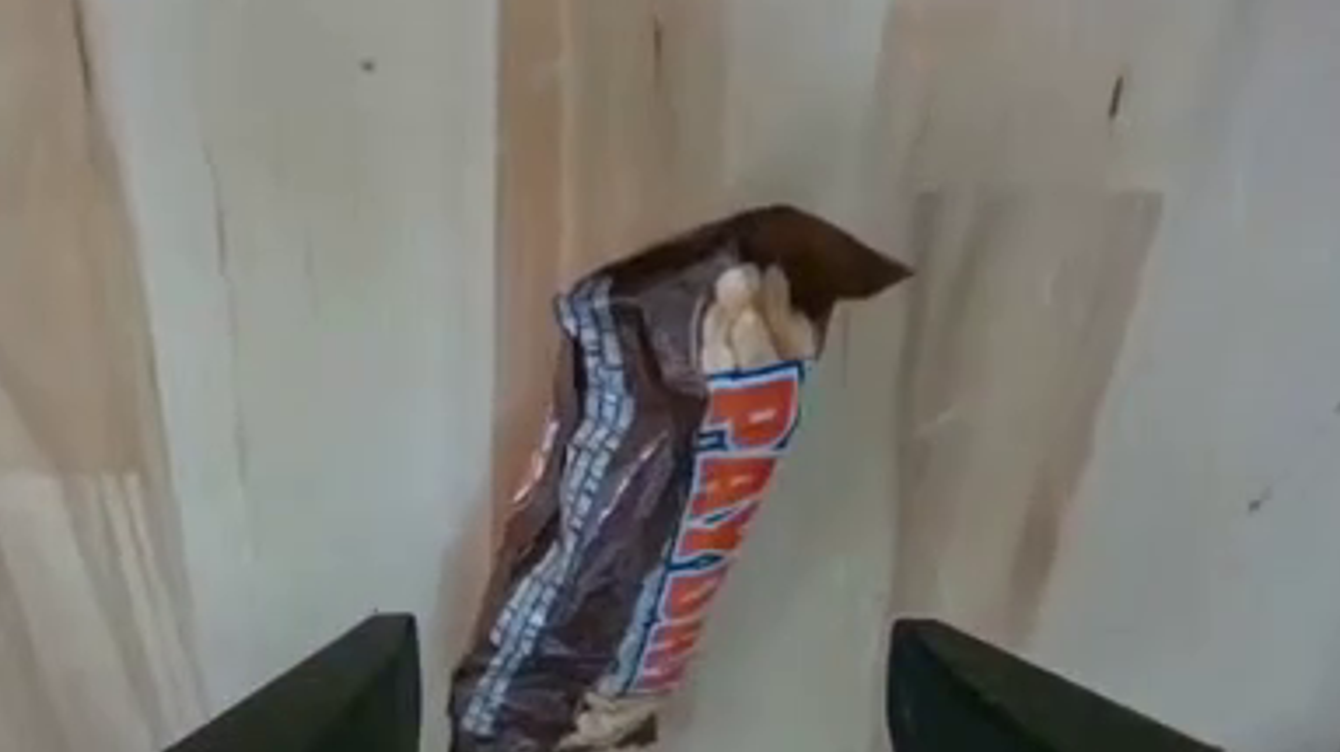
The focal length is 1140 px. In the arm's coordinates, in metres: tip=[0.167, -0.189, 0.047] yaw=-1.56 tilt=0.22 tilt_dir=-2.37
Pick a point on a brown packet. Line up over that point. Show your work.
Brown packet: at (690, 320)
Where the gripper would land: (591, 477)
Offset right in the image ≈ 0.010 m
Offset up in the image ≈ 0.022 m
Image right, in the arm's axes = (cos(yaw), sin(yaw)) = (cos(-1.56), sin(-1.56)) = (0.011, -1.000)
Image up, in the arm's axes = (-sin(yaw), cos(yaw)) = (1.000, 0.011)
Move = offset right × image right + offset up × image up = 0.010 × (0.011, -1.000) + 0.022 × (1.000, 0.011) = (0.022, -0.010) m
Target = tip + move = (0.167, -0.189) + (0.022, -0.010) = (0.189, -0.199) m
Length of the move = √(0.022² + (-0.010)²) = 0.024 m
Lined up already (within 0.02 m)? 0.024 ≥ 0.02, so no
